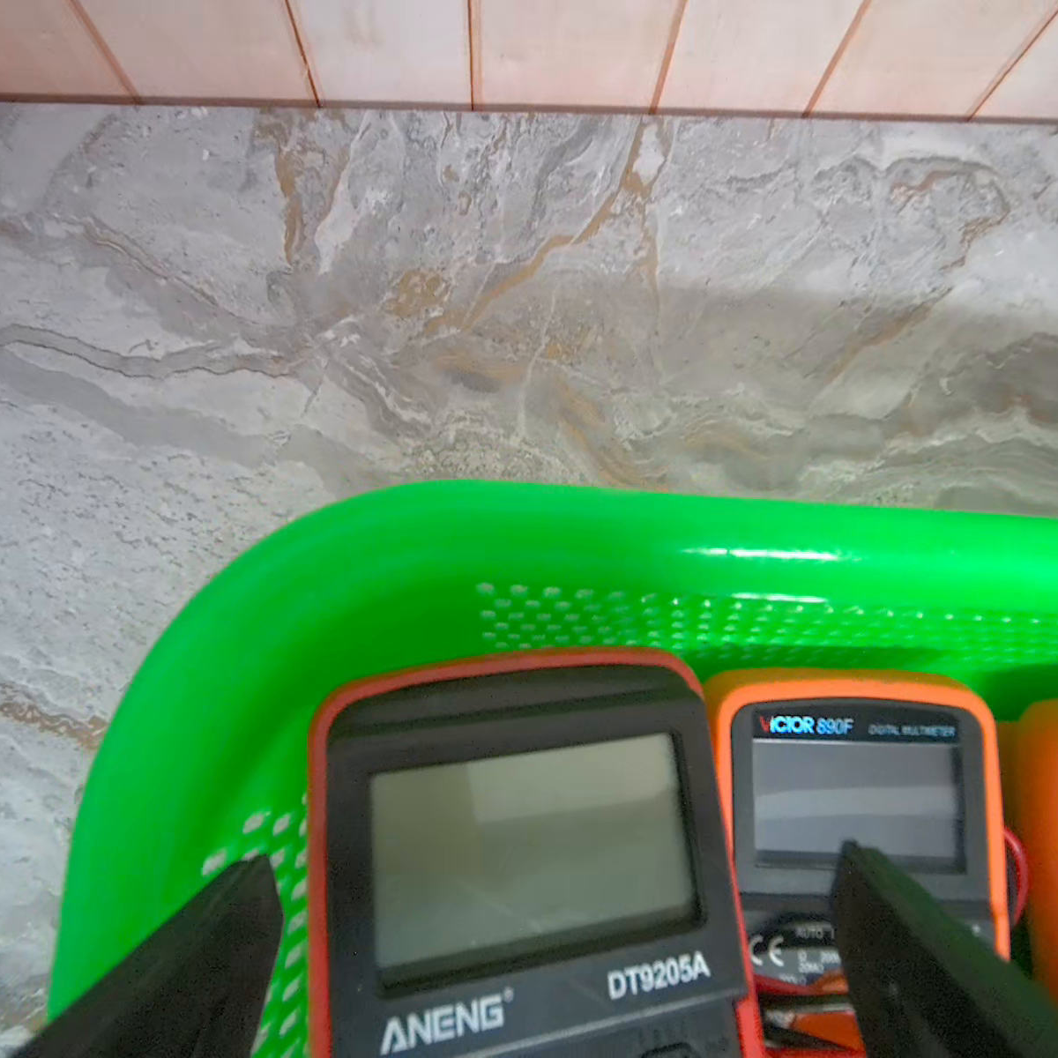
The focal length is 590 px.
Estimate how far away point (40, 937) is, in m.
0.183
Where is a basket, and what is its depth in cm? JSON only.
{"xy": [1031, 607], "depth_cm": 12.8}
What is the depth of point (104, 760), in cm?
10.0
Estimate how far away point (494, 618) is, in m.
0.134
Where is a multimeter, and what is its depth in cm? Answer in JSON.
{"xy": [525, 912], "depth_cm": 11.0}
